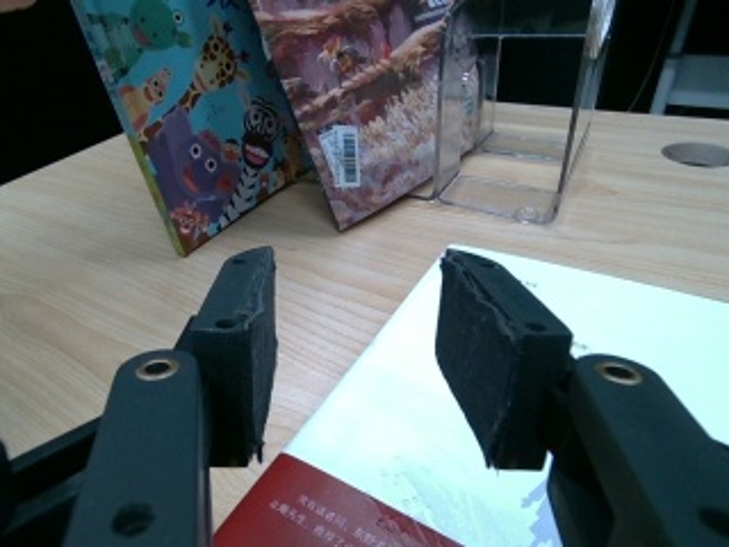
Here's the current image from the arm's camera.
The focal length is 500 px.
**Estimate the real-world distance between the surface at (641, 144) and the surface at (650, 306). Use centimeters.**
27.8 centimetres.

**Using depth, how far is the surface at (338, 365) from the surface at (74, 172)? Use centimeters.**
38.6 centimetres.

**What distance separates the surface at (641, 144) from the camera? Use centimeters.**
42.9 centimetres.

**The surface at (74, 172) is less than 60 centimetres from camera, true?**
Yep.

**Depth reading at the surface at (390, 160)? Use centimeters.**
35.2 centimetres.

